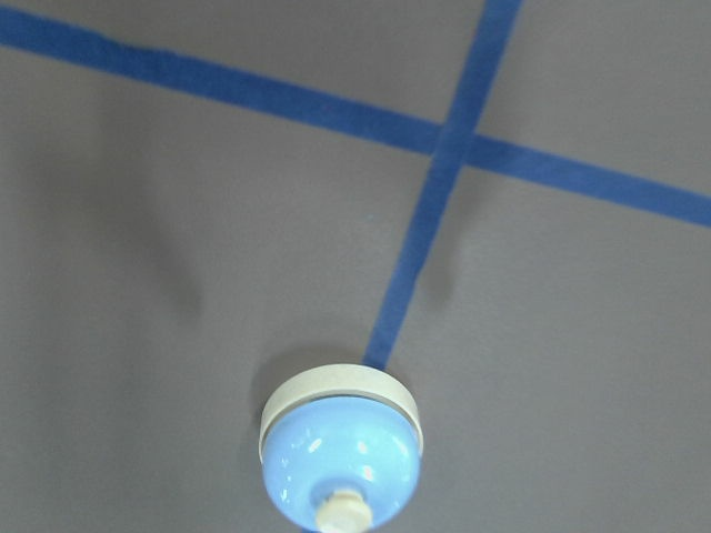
What's nearer the camera in this picture, the point at <88, 169> or the point at <236, 505>? the point at <88, 169>
Looking at this photo, what's the depth of the point at <29, 204>? Round it. Spell it out. sixteen centimetres
how much further back is the point at <360, 312> compared to the point at <390, 107>
Round it. Spell it out. three centimetres
How far away from the viewer does the point at <536, 355> sit? Round it. Spell it out. twenty centimetres
Guess how far the point at <394, 231> is from the lens. Round it. Spell it out. seventeen centimetres
